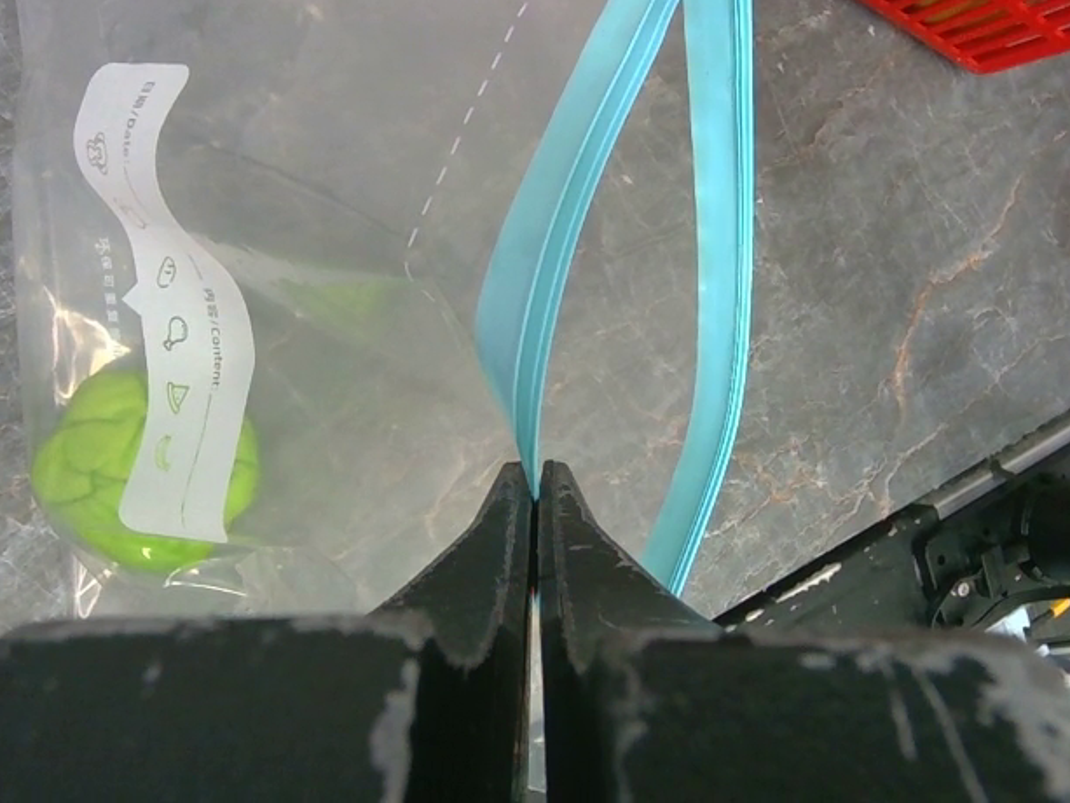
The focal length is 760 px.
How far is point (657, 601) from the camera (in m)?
0.084
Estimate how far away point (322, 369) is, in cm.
32.0
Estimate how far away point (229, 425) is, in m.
0.301
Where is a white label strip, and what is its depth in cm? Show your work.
Position in the image: (187, 301)
Opposite edges: (141, 65), (200, 538)
Apparent size = sqrt((200 - 141)**2 + (538 - 65)**2) = 477 px
Actual size ~ 18.7 cm
Depth = focal length * actual size / apparent size = 760 * 18.7 / 477 = 29.8 cm
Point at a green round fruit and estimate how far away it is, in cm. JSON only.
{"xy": [84, 458], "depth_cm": 27.8}
